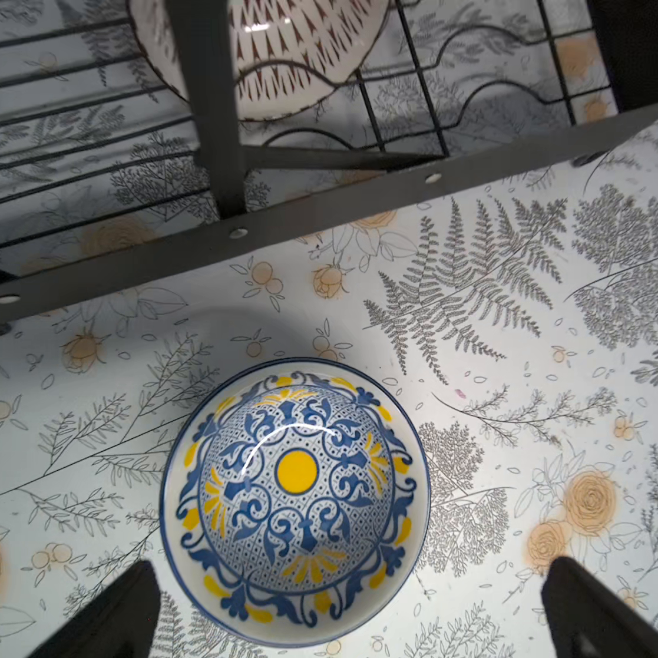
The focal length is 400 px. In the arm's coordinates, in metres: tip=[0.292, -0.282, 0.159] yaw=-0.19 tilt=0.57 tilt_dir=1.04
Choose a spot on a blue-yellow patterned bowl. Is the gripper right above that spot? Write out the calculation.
Blue-yellow patterned bowl: at (296, 472)
Spot straight below the gripper: (299, 464)
Offset right in the picture: about -0.002 m
Offset up in the picture: about -0.004 m
Picture right, in the arm's axes = (cos(yaw), sin(yaw)) = (cos(-0.19), sin(-0.19)) = (0.982, -0.189)
Picture up, in the arm's axes = (-sin(yaw), cos(yaw)) = (0.189, 0.982)
Move = offset right * picture right + offset up * picture up = -0.002 * (0.982, -0.189) + (-0.004) * (0.189, 0.982) = (-0.003, -0.004) m
Goal = tip + move = (0.292, -0.282) + (-0.003, -0.004) = (0.289, -0.286) m
Length of the move = sqrt((-0.003)^2 + (-0.004)^2) = 0.005 m
Lined up (within 0.02 m)? 0.005 < 0.02, so yes
